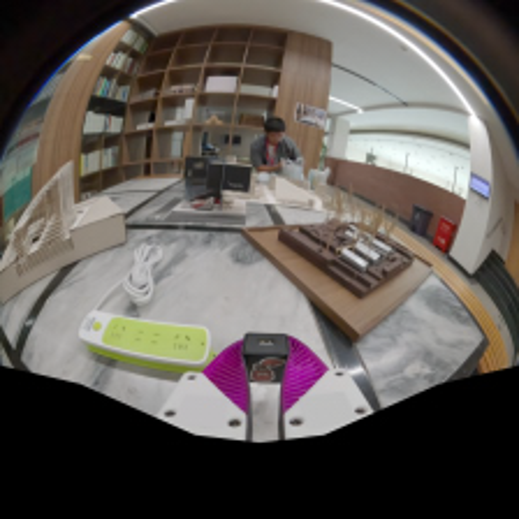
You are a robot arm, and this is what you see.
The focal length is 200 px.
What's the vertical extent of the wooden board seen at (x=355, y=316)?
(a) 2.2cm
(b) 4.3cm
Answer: a
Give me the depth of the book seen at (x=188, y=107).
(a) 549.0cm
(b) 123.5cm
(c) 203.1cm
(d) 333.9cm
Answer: c
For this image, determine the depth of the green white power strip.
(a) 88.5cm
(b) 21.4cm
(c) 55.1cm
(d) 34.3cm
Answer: b
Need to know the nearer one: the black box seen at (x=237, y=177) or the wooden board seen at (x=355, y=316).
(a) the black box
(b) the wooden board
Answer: b
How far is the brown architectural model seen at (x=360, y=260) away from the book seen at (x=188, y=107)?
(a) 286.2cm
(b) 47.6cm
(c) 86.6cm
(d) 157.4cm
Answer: a
